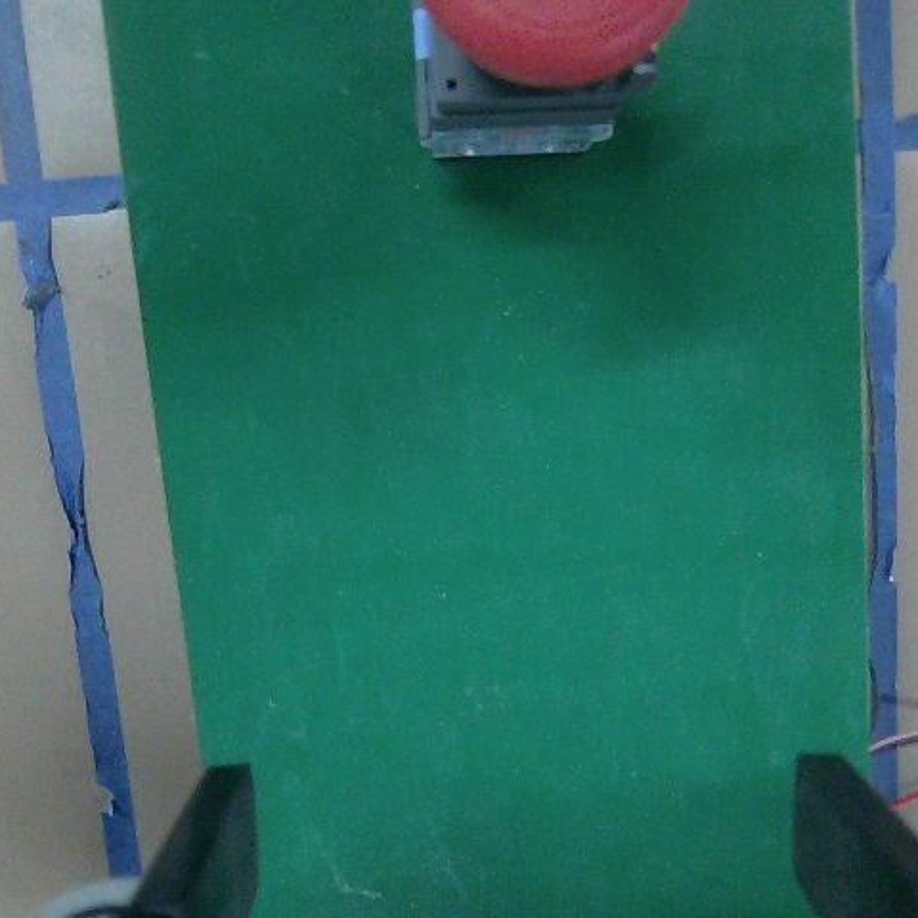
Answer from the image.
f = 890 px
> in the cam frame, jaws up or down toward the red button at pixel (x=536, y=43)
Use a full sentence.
To be aimed dead at the red button at pixel (x=536, y=43), I should move in my camera view up.
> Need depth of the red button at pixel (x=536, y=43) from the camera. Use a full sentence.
Seen from the camera, the red button at pixel (x=536, y=43) lies at a depth of 0.124 m.
